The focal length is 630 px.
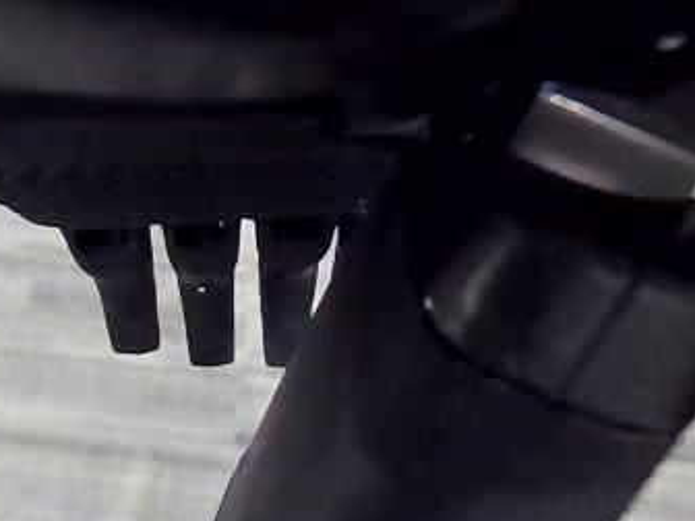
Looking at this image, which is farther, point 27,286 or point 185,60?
point 27,286

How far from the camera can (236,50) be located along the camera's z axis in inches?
2.11

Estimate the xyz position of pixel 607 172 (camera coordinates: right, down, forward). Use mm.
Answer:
(20, -7, 55)

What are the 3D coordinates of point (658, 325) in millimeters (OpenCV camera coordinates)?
(23, 5, 51)

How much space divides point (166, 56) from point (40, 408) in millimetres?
632

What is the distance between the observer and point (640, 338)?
0.051 m

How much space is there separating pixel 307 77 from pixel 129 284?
108mm

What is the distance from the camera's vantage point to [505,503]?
0.187ft

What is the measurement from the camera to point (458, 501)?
58 mm

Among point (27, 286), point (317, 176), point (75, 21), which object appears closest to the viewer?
point (75, 21)

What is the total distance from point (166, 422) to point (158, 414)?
0.012 metres

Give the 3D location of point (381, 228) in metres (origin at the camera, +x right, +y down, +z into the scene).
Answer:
(0.003, -0.003, 0.062)

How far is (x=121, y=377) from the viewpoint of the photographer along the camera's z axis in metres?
0.612

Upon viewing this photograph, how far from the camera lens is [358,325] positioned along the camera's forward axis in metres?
0.061

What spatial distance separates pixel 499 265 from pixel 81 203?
0.056 m

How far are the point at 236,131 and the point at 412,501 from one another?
0.132 ft

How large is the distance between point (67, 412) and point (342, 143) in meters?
0.618

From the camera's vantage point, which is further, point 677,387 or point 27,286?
point 27,286

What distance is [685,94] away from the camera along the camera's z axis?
56mm

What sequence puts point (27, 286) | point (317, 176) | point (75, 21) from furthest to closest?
1. point (27, 286)
2. point (317, 176)
3. point (75, 21)

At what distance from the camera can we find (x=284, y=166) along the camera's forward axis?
0.070 metres

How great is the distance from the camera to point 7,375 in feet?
1.953
